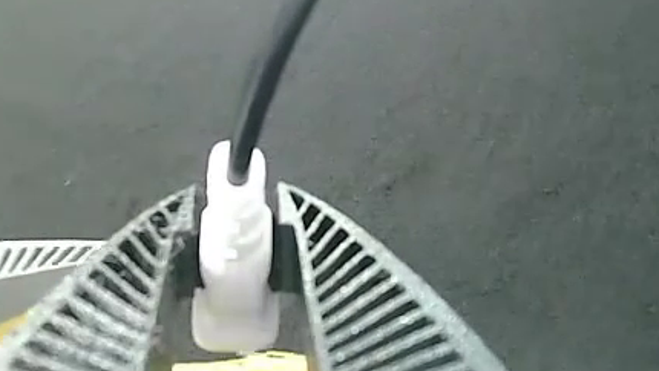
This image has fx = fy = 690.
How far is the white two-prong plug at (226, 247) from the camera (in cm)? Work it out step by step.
True size ~ 1.2 cm
Opposite edges: (199, 247), (272, 247)
Size in pixels = 272 - 199 = 73 px
Depth = focal length * true size / size in pixels = 690 * 1.2 / 73 = 11.3 cm
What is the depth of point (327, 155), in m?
0.322
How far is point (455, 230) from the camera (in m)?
0.268
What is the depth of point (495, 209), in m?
0.268
